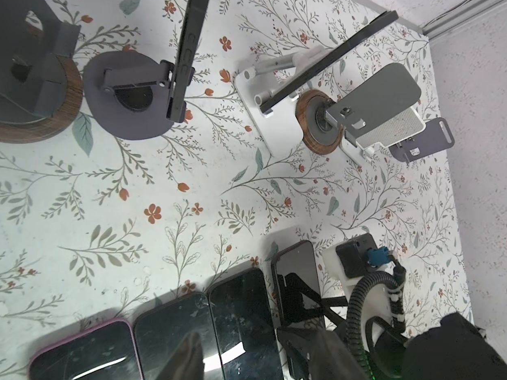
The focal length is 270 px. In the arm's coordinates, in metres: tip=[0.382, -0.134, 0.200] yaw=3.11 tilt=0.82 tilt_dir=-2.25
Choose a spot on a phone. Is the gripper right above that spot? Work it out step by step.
Phone: at (83, 373)
Going straight down, the gripper lands at: (143, 278)
Gap right in the picture ~ -0.043 m
Gap up in the picture ~ -0.063 m
Picture right, in the arm's axes = (cos(yaw), sin(yaw)) = (cos(3.11), sin(3.11)) = (-1.000, 0.032)
Picture up, in the arm's axes = (-sin(yaw), cos(yaw)) = (-0.032, -1.000)
Move = gap right * picture right + gap up * picture up = -0.043 * (-1.000, 0.032) + (-0.063) * (-0.032, -1.000) = (0.045, 0.062) m
Goal = tip + move = (0.382, -0.134) + (0.045, 0.062) = (0.427, -0.072) m
Distance to move = sqrt(0.045**2 + 0.062**2) = 0.077 m
Lined up (within 0.02 m)? 0.077 >= 0.02, so no
